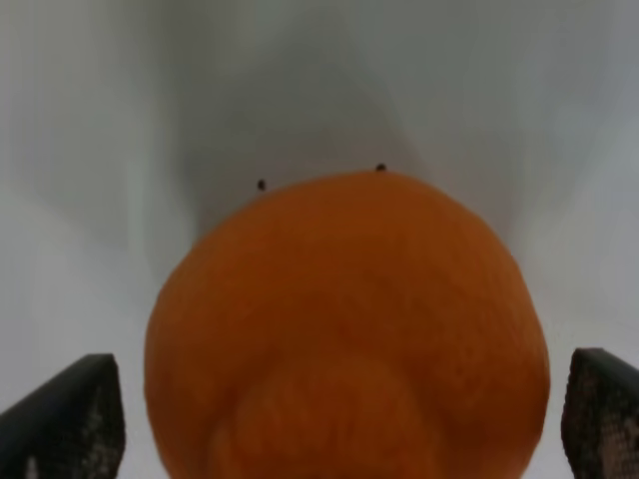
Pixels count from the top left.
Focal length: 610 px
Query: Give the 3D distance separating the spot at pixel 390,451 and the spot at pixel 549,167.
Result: Roughly 9.4 cm
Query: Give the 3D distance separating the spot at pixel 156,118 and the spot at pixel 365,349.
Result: Roughly 9.0 cm
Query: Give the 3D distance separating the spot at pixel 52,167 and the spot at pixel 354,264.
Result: Roughly 9.7 cm
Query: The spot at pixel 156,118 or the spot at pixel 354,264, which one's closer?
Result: The spot at pixel 354,264
